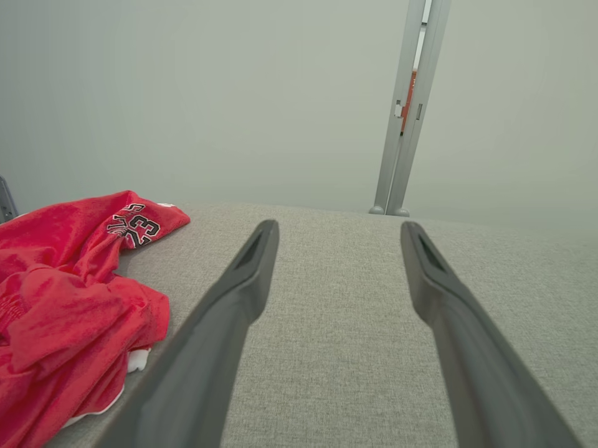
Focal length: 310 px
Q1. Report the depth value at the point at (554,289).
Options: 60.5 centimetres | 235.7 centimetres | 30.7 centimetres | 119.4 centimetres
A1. 30.7 centimetres

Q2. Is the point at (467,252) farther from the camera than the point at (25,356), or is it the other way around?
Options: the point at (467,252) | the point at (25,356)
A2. the point at (467,252)

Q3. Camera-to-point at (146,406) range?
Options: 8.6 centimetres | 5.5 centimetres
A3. 5.5 centimetres

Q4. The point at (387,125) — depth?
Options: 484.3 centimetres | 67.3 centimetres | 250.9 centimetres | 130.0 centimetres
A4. 67.3 centimetres

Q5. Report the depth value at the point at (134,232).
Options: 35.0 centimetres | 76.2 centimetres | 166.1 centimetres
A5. 35.0 centimetres

